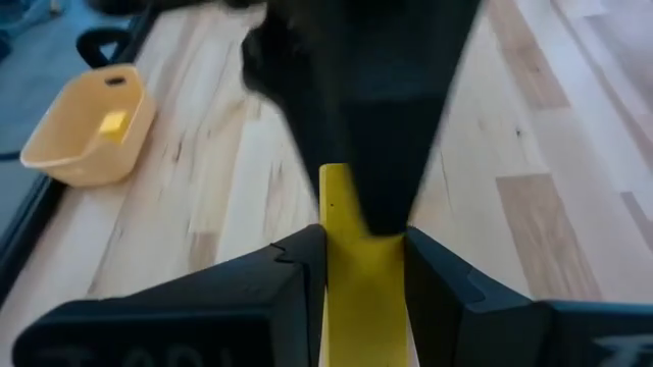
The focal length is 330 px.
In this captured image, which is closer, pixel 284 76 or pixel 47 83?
pixel 284 76

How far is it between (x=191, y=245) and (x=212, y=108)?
196 millimetres

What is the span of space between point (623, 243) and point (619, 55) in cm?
22.5

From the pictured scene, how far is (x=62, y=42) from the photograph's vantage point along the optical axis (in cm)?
264.7

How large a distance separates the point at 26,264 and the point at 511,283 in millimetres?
478

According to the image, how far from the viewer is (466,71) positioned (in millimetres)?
380

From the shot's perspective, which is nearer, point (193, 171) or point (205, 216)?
point (205, 216)

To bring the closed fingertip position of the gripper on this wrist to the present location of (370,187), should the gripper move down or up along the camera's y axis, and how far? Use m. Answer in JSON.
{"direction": "up", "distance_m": 0.019}

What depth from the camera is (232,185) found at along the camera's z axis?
358 mm

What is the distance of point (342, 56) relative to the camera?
0.242 ft

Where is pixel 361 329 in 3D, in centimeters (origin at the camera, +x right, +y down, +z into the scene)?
(1.0, 4.5, 10.3)

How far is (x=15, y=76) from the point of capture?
2.476 meters

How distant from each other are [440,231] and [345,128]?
0.230m

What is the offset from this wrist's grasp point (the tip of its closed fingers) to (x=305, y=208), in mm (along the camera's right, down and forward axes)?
(-34, 2, 214)

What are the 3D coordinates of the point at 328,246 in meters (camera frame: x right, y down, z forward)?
(-0.001, 0.018, 0.101)

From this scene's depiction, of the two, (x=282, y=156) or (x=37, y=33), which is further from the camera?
(x=37, y=33)

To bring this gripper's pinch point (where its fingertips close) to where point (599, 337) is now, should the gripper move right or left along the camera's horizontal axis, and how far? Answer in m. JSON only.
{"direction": "right", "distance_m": 0.019}

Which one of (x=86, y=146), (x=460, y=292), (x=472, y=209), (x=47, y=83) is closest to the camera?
(x=460, y=292)

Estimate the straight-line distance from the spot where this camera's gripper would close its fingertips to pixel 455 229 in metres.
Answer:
0.199

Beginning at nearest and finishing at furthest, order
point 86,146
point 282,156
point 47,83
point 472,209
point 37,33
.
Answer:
point 472,209, point 282,156, point 86,146, point 47,83, point 37,33

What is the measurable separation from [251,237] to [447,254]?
25.9 centimetres

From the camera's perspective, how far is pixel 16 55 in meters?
2.668

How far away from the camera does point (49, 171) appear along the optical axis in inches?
14.18

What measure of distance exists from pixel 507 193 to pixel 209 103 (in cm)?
37.2

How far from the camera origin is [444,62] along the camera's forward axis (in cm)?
7.6

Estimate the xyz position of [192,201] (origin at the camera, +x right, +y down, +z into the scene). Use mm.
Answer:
(-148, 15, 356)

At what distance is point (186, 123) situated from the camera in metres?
0.429
